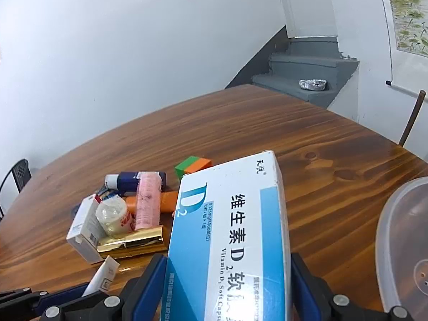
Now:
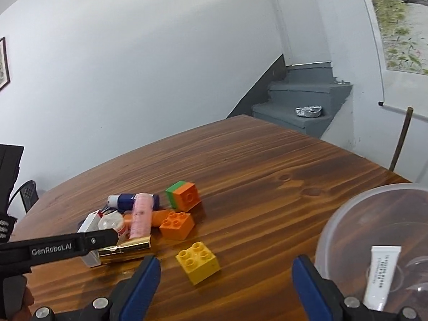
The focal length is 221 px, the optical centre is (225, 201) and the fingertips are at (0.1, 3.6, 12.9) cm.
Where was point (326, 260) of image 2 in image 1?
[390, 258]
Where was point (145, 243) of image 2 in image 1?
[156, 236]
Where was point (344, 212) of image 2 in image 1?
[394, 201]
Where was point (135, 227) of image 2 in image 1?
[142, 215]
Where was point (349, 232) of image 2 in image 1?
[398, 223]
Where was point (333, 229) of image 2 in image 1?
[388, 221]
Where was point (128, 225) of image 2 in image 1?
[132, 212]
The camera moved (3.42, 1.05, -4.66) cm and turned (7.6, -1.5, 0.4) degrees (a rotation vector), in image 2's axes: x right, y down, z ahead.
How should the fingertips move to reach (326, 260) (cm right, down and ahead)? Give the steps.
In image 1: (390, 258)
Lens distortion: too large to triangulate
Depth ≈ 14.3 cm
Right of the camera ≈ 7.3 cm
Down from the camera ≈ 4.3 cm
Offset = (right, down, depth) - fingertips = (7.3, 4.3, 14.3) - (0.1, 3.6, 12.9) = (7.2, 0.7, 1.4) cm
Between the fingers? no
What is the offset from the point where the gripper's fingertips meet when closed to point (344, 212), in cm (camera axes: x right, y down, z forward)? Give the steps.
In image 1: (394, 201)
Lens distortion: too large to triangulate
Depth ≈ 18.4 cm
Right of the camera ≈ 11.1 cm
Down from the camera ≈ 1.1 cm
Offset = (right, down, depth) - fingertips = (11.1, 1.1, 18.4) - (0.1, 3.6, 12.9) = (11.0, -2.5, 5.5) cm
Between the fingers? no
